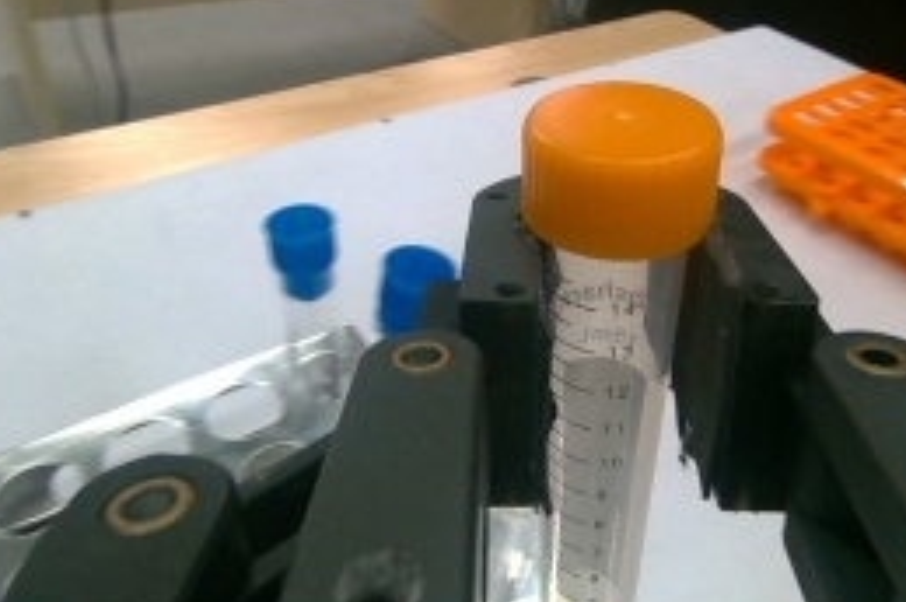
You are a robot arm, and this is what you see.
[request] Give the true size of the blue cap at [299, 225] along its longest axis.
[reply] 2.2 centimeters
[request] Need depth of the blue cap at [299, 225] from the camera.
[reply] 17.6 centimeters
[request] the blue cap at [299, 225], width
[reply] 1.4 centimeters
